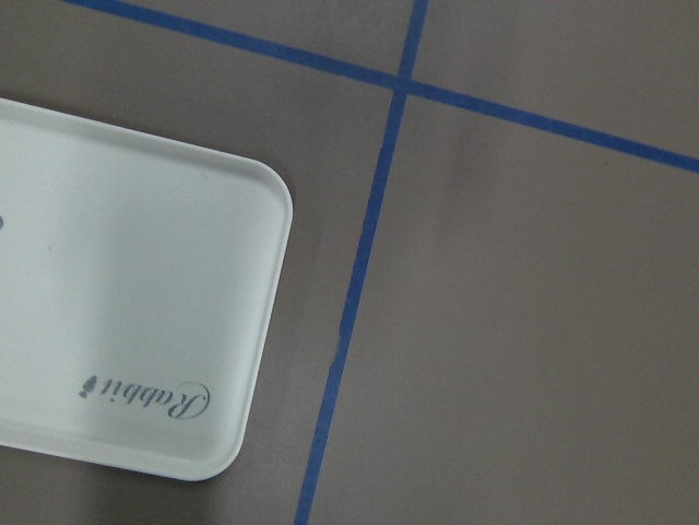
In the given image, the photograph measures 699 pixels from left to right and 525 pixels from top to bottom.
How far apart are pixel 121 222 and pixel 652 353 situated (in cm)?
41.0

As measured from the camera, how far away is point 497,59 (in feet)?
1.218

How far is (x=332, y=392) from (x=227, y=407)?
0.250 ft

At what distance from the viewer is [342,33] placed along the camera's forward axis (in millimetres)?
361

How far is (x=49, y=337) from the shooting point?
350 millimetres

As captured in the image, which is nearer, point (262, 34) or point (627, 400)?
point (262, 34)

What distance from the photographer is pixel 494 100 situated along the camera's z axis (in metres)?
0.373

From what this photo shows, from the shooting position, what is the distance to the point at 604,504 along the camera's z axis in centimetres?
39.4

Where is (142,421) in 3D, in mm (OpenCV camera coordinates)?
(-147, 114, 358)

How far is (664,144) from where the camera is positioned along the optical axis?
1.265 ft

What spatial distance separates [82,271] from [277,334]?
0.142 meters

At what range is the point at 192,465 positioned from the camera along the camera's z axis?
36.1 cm

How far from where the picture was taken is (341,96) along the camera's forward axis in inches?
14.28

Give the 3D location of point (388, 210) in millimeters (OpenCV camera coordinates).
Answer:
(28, -37, 370)

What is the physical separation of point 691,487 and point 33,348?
51.0 cm

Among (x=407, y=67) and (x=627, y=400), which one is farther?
(x=627, y=400)

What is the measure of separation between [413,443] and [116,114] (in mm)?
319

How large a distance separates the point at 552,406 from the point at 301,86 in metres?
0.304

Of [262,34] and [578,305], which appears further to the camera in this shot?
[578,305]

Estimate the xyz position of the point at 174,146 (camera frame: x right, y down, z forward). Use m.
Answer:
(-0.122, -0.079, 0.349)

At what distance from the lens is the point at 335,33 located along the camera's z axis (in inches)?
14.18
